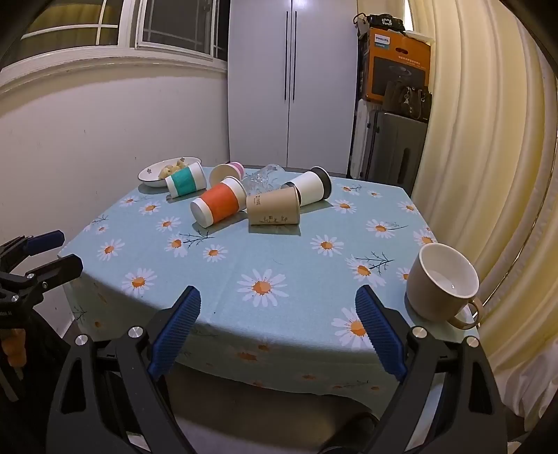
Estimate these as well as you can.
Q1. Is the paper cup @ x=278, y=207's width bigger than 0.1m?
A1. no

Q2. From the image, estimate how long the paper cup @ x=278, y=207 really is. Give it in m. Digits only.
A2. 0.089

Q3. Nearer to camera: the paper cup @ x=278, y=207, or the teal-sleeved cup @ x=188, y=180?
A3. paper cup

